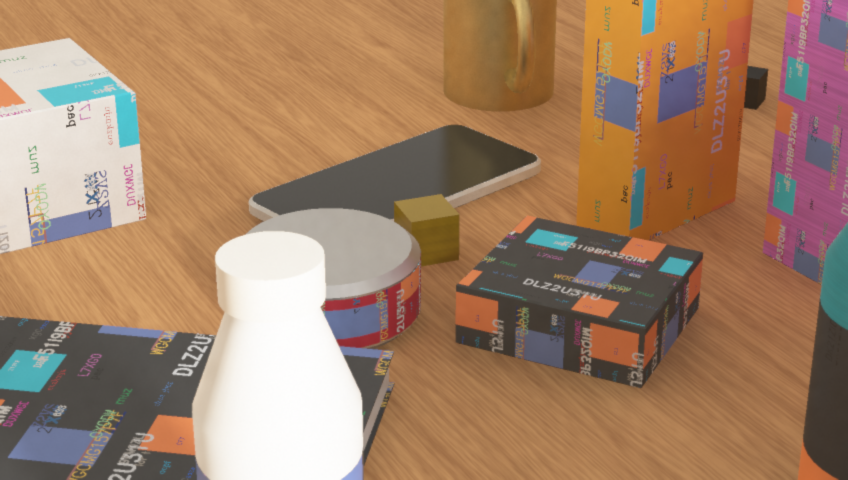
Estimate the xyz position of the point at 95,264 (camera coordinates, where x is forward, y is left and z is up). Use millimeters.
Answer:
(784, 159, -12)

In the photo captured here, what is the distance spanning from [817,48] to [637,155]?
0.327 feet

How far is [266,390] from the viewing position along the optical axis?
44.5cm

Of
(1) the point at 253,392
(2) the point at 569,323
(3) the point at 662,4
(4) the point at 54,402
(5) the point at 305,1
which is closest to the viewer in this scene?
(1) the point at 253,392

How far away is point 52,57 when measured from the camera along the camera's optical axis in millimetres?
840

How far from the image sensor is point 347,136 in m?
0.93

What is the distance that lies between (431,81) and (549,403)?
1.226 ft

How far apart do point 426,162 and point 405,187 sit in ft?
0.11

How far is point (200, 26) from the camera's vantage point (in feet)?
3.60

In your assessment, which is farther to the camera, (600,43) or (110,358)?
(600,43)

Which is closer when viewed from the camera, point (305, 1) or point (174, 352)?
point (174, 352)

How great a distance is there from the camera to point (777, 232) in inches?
30.69

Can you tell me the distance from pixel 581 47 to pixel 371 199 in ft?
0.93

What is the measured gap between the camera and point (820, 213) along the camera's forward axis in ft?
2.46

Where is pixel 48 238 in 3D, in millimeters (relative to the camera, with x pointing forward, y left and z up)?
(804, 186, 1)

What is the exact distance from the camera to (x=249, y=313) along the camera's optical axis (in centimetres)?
43.9

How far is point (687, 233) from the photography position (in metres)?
0.81
